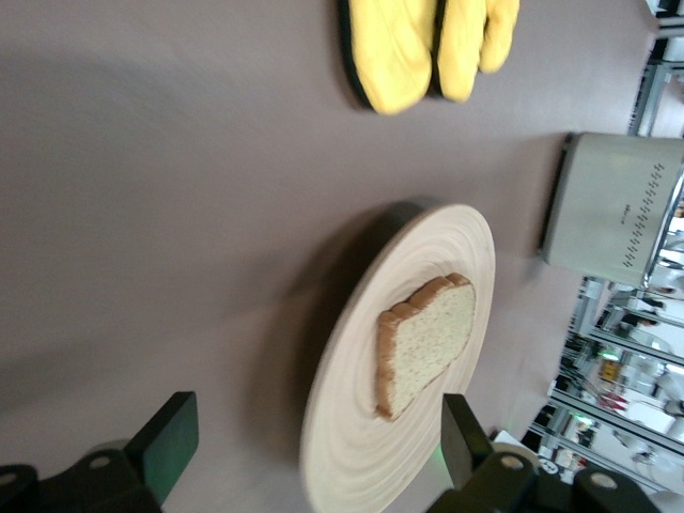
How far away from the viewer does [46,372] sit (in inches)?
6.63

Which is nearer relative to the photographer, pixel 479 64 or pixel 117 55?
pixel 117 55

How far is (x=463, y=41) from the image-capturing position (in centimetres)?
30.0

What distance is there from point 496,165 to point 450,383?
26.4 centimetres

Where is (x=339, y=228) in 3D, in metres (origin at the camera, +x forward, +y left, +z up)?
(0.291, 0.004, 0.023)

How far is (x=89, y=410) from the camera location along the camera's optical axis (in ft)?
0.611

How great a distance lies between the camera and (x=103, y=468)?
0.101 m

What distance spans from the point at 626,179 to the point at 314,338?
23.97 inches

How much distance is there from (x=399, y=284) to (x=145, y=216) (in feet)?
0.619

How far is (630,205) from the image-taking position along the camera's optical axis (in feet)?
2.127

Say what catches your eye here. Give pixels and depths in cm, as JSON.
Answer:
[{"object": "plate", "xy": [353, 448], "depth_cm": 34.9}]

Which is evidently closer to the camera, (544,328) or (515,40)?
(515,40)

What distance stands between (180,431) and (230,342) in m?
0.107

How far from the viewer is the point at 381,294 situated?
0.287 metres

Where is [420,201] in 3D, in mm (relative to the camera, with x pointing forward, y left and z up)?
(372, -67, 54)

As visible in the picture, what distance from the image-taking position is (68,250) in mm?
163

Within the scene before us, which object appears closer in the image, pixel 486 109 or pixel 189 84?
pixel 189 84

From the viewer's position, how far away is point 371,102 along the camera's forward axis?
271mm
